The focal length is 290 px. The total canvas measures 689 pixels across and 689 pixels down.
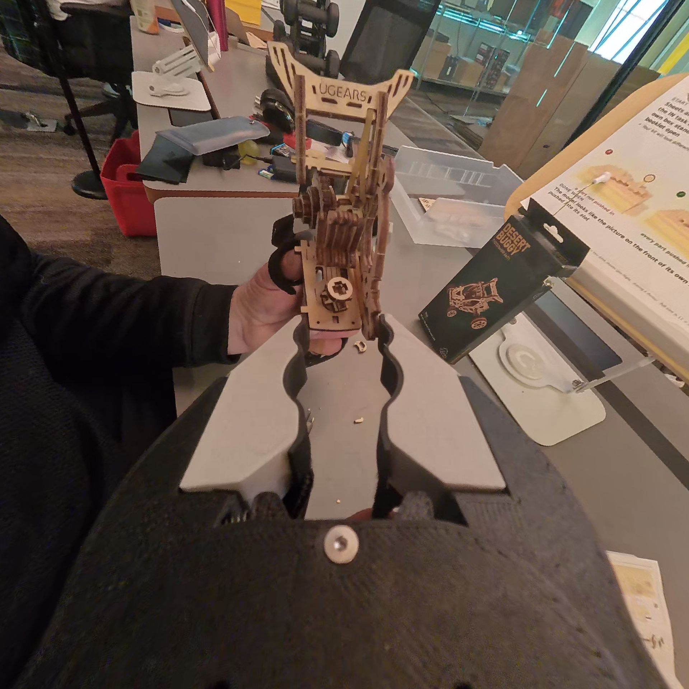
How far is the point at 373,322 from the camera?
138 millimetres

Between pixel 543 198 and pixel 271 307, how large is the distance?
35.0cm

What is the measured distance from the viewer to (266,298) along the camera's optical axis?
0.26 m

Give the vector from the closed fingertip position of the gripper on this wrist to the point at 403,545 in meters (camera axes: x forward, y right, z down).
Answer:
(-0.103, 0.009, 0.049)

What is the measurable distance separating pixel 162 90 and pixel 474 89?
532.1cm

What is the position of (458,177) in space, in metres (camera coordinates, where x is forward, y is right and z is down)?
(0.695, 0.274, -0.402)

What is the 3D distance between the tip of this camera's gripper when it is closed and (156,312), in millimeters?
228

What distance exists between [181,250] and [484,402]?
479mm

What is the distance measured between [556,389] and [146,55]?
4.498 ft

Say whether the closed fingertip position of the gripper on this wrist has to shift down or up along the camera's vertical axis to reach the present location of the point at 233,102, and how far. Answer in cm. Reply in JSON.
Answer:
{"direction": "up", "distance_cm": 66.3}

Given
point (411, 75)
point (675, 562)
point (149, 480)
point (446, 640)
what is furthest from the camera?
point (675, 562)

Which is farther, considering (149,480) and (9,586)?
(9,586)

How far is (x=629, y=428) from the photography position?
16.50 inches

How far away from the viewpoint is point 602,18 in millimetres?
3489

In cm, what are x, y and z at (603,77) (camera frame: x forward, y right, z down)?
(236.7, 212.3, -218.8)

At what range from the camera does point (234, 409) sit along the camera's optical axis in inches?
3.17

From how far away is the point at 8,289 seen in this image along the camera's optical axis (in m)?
0.24

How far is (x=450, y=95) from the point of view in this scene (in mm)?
4345

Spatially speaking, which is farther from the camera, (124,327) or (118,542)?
(124,327)

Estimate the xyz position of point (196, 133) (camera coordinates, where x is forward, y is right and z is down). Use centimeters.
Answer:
(56.6, -28.9, -41.3)

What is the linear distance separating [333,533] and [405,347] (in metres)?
0.07

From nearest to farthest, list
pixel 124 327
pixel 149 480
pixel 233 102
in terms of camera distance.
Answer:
1. pixel 149 480
2. pixel 124 327
3. pixel 233 102

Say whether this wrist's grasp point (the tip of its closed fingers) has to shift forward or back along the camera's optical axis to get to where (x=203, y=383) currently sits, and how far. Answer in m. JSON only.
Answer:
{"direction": "forward", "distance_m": 0.169}

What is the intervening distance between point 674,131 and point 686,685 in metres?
0.53

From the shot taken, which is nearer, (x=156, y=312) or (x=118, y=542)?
(x=118, y=542)

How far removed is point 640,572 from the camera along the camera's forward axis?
27.8 centimetres

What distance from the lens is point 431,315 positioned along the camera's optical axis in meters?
0.43
